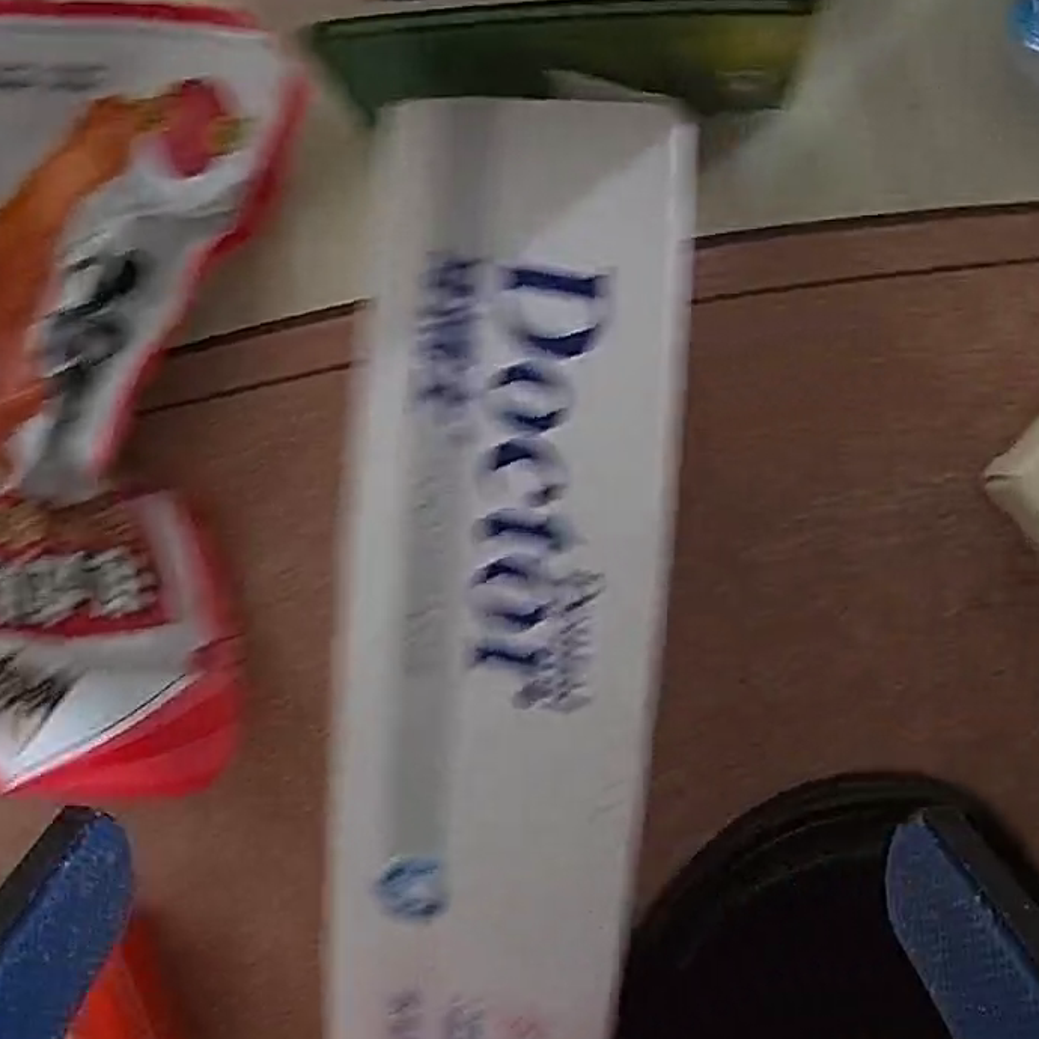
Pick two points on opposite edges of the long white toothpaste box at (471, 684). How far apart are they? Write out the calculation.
Actual size: about 4.4 cm
Edge pixels: (339, 675), (653, 697)
Size in pixels = sqrt((653 - 339)^2 + (697 - 675)^2) = 315 px
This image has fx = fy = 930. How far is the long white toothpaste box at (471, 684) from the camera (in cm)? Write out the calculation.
Depth = focal length * actual size / size in pixels = 930 * 4.4 / 315 = 13.0 cm
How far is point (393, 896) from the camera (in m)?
0.129
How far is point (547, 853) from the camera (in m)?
0.126
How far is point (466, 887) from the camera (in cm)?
12.8
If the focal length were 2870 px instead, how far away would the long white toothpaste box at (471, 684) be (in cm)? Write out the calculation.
Depth = focal length * actual size / size in pixels = 2870 * 4.4 / 315 = 40.1 cm
